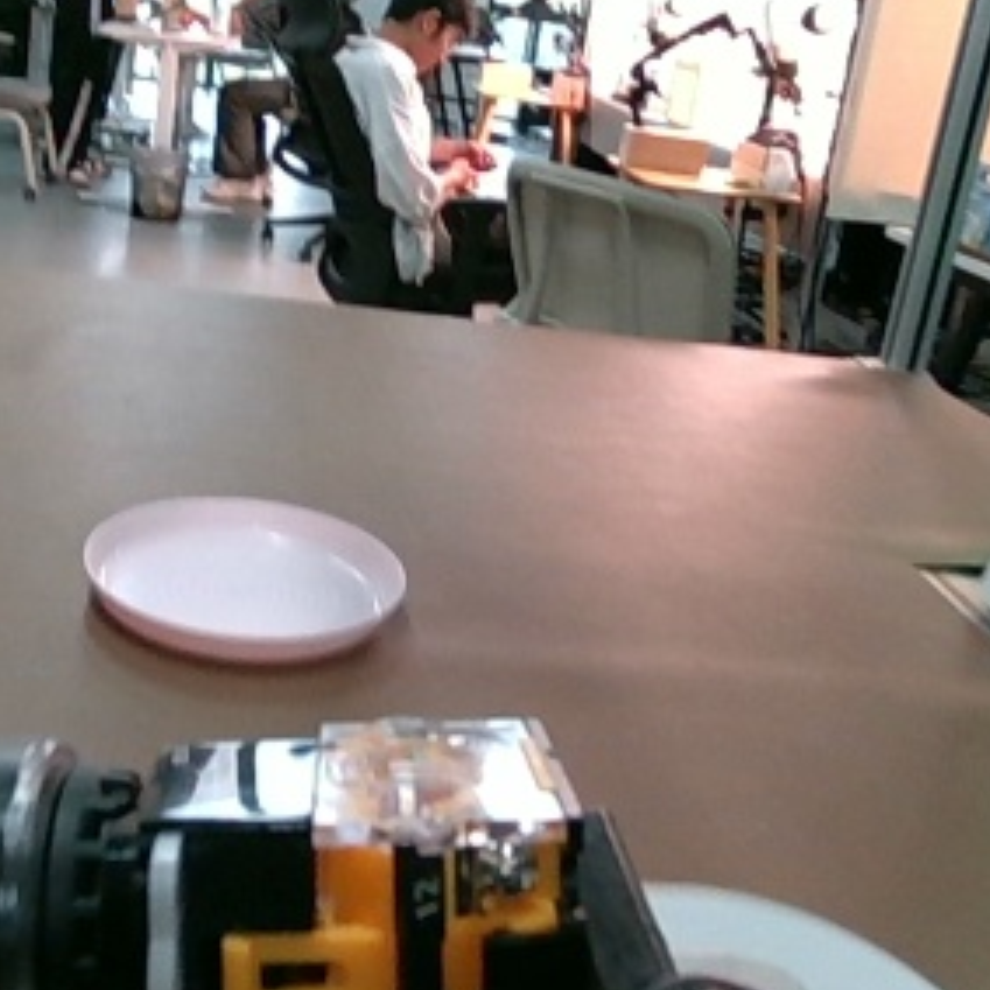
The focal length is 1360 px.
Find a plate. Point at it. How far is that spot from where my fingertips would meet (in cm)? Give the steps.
Where the fingertips would meet: at (251, 870), depth ≈ 16.4 cm
Plate: at (222, 578), depth ≈ 79.6 cm
Forward = object depth − fingertip depth = 79.6 − 16.4 = 63.2 cm
Right of the fingertips ≈ -5.7 cm
Down from the fingertips ≈ 6.7 cm
Total distance = √(forward² + right² + down²) = √(63.2² + (-5.7)² + 6.7²) = 63.8 cm
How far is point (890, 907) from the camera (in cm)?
58.5
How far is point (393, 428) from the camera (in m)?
1.144
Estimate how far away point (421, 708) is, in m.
0.699
